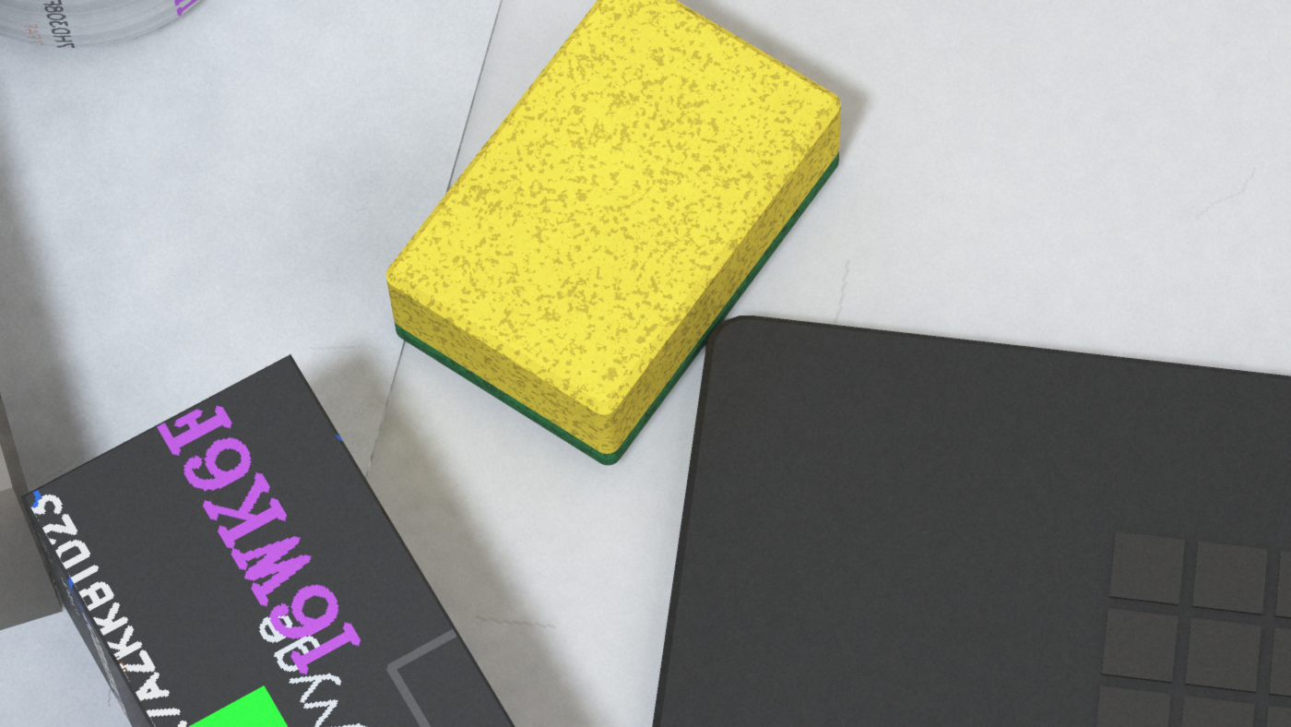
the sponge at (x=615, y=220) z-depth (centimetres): 102.6
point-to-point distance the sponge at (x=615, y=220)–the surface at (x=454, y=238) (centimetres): 3.8
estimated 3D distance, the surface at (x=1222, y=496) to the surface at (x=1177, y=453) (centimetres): 1.5
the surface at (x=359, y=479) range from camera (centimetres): 96.1
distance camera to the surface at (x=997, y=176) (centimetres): 106.8
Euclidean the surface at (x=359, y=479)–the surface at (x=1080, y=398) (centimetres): 17.9
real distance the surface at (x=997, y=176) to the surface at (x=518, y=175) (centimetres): 12.1
